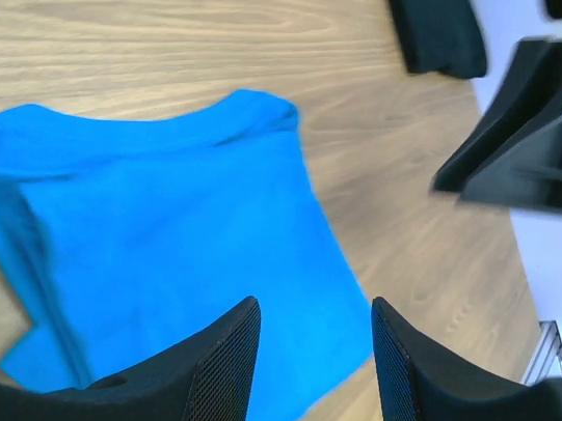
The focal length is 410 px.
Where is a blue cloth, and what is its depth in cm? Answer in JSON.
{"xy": [136, 228], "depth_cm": 24.6}
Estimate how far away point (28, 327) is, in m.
0.202
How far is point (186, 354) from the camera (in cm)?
9.0
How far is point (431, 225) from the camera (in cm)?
51.9
